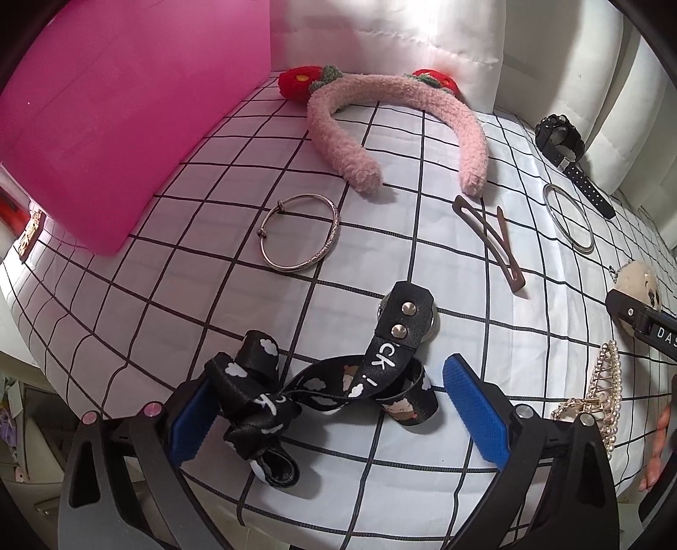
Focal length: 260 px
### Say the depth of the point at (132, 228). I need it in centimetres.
14.7 centimetres

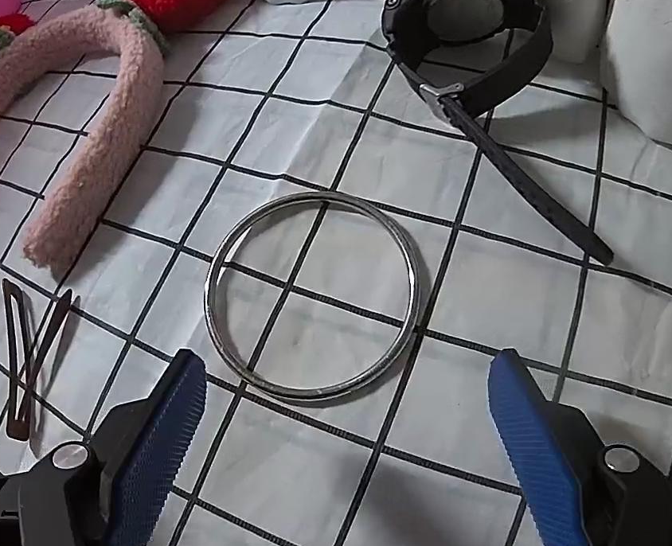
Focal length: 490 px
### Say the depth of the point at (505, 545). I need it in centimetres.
12.1 centimetres

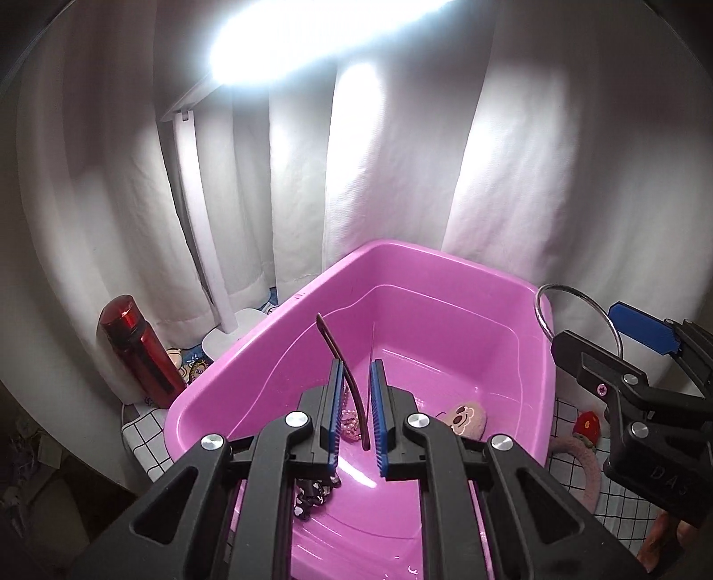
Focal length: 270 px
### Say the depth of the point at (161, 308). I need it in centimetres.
38.5 centimetres

